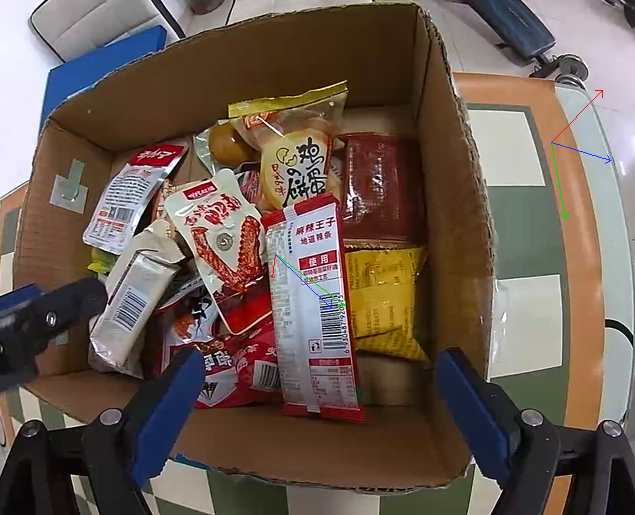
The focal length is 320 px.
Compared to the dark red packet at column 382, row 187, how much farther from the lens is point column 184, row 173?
Approximately 5.3 cm
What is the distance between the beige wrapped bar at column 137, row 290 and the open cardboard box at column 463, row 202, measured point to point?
Approximately 22.5 cm
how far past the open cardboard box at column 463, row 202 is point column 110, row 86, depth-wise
Approximately 6.0 cm
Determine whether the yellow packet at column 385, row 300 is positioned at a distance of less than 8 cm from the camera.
No
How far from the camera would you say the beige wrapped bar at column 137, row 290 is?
Approximately 21.4 cm
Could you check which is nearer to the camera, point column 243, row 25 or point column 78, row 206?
Point column 243, row 25
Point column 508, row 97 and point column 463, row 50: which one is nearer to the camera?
Point column 508, row 97
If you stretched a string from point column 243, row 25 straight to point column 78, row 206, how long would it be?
Approximately 24.5 cm
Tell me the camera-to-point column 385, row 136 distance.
Approximately 24.0 cm
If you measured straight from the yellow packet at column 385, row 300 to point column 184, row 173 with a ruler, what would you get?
Approximately 22.1 cm
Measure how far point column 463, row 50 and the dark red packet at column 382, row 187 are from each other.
Approximately 134.9 cm
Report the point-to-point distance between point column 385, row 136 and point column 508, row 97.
Approximately 14.7 cm
